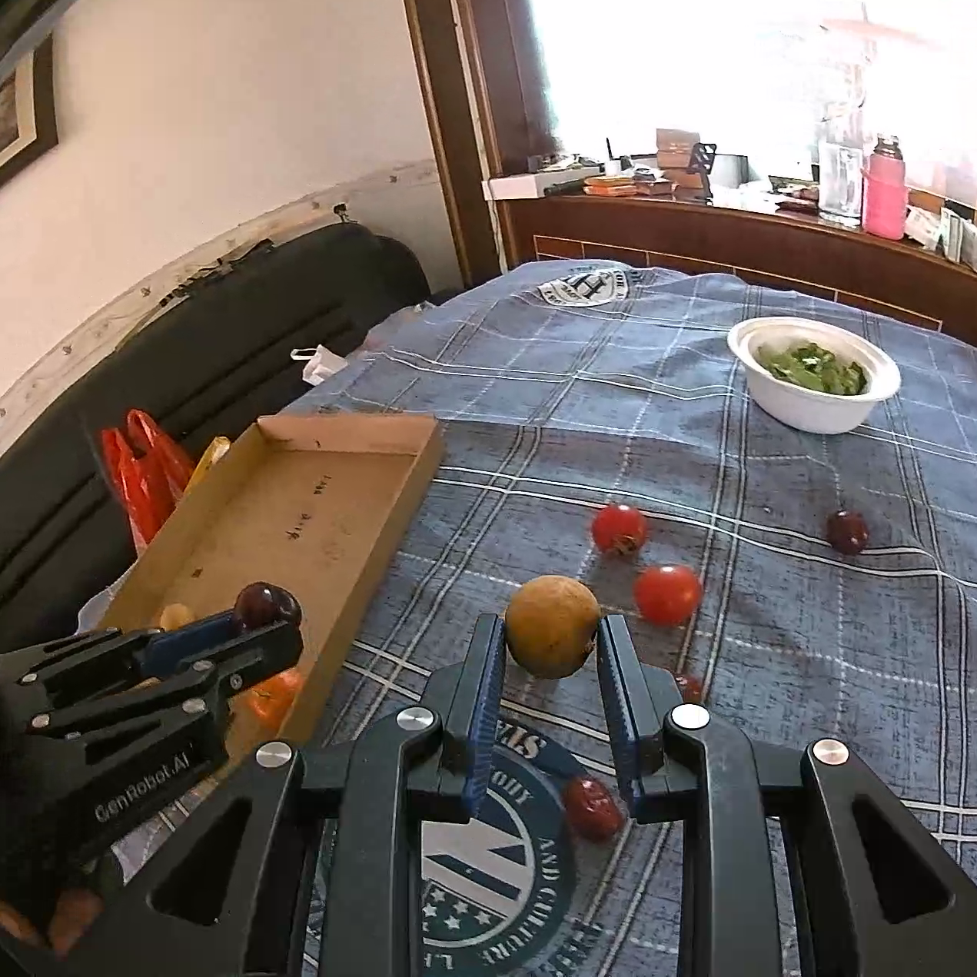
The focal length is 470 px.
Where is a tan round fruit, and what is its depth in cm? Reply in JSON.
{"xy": [554, 610], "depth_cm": 11.3}
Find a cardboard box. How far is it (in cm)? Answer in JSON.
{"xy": [310, 503], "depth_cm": 34.3}
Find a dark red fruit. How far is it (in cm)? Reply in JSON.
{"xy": [593, 812], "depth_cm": 16.3}
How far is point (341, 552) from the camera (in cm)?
30.3
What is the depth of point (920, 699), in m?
0.174
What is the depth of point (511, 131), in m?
0.993
